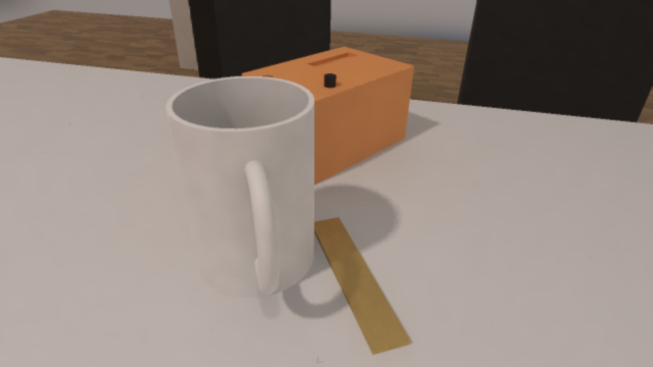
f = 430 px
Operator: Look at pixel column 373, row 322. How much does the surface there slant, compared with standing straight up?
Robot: About 90°.
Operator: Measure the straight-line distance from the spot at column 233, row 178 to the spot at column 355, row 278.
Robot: About 10.7 cm.
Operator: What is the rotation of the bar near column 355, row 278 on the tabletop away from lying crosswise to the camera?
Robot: About 72°.
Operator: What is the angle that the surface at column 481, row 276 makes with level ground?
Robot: About 0°.
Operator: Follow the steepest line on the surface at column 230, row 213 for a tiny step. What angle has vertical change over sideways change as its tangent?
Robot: About 90°.
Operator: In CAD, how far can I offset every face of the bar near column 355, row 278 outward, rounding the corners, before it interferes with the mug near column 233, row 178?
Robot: About 0.5 cm.
